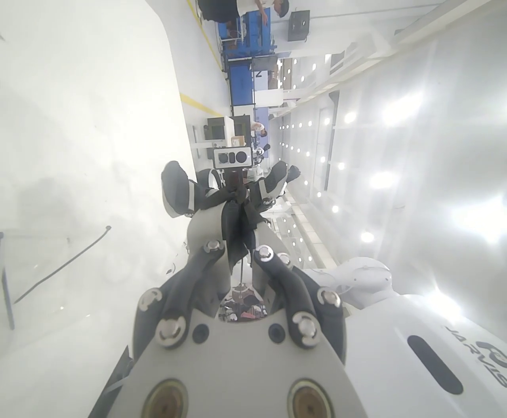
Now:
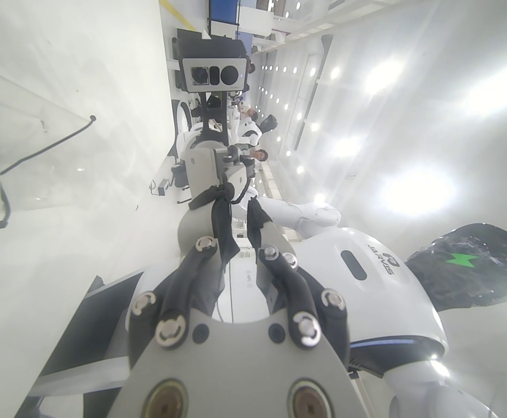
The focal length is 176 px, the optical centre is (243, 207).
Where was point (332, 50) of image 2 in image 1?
[342, 102]
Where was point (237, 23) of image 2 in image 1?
[253, 103]
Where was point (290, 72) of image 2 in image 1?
[306, 126]
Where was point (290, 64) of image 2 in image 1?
[304, 120]
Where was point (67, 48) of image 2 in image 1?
[100, 174]
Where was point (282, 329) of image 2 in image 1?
on the gripper
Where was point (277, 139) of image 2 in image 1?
[305, 183]
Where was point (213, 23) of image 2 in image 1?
[235, 107]
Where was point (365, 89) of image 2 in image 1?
[385, 124]
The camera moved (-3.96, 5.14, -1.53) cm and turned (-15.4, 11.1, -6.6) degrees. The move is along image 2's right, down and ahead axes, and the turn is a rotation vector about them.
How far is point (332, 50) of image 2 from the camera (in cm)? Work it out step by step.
In image 1: (342, 102)
Lens distortion: small
Corrected for the turn = (342, 102) rotated by (15.4, -11.1, 6.6) degrees = (331, 53)
Disparity in y = 53 - 50 = 3 px, too small to triangulate
Depth ≈ 458.4 cm
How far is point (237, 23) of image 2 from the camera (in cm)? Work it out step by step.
In image 1: (253, 103)
Lens distortion: small
Corrected for the turn = (253, 103) rotated by (15.4, -11.1, 6.6) degrees = (235, 25)
Disparity in x = 235 - 237 = -2 px, too small to triangulate
Depth ≈ 408.1 cm
